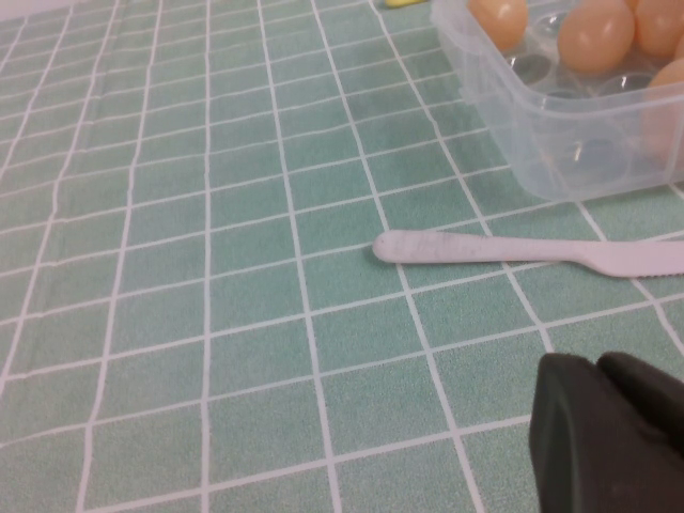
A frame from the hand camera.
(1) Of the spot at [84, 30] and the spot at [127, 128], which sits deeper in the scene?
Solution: the spot at [84, 30]
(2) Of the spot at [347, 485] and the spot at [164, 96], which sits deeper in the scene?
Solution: the spot at [164, 96]
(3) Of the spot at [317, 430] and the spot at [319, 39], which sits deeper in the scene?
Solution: the spot at [319, 39]
